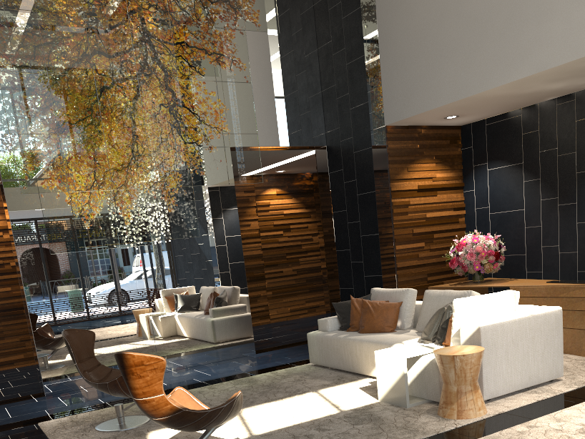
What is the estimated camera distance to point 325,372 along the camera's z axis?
681 centimetres

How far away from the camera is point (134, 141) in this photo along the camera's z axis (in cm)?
712

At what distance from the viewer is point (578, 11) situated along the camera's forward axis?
19.3 ft

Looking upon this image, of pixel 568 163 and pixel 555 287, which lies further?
pixel 568 163

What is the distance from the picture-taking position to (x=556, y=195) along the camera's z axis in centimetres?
756

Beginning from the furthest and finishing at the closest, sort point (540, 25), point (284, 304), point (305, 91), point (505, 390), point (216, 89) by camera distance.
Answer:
point (284, 304) → point (305, 91) → point (216, 89) → point (540, 25) → point (505, 390)

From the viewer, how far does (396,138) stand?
27.3 feet

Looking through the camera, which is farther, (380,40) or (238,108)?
(380,40)

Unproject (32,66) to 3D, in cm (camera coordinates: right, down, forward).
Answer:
(-254, -144, 670)

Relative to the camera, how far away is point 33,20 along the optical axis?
22.2 ft

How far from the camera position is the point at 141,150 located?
7146mm

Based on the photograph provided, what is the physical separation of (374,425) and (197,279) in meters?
4.21

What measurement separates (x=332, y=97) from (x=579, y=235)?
386cm

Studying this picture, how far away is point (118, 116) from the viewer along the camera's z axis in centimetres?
706

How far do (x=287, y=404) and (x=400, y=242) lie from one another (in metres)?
3.38

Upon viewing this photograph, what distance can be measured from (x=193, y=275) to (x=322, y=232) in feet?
16.2

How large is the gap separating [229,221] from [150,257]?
1200 mm

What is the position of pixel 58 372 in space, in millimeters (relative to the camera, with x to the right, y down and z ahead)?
(-2814, 1800, 7287)

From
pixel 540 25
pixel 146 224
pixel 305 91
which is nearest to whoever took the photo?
pixel 540 25

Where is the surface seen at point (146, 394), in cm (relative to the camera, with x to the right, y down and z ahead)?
(-91, 107, 374)

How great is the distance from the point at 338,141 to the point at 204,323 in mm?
3182

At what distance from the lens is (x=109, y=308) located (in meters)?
7.67
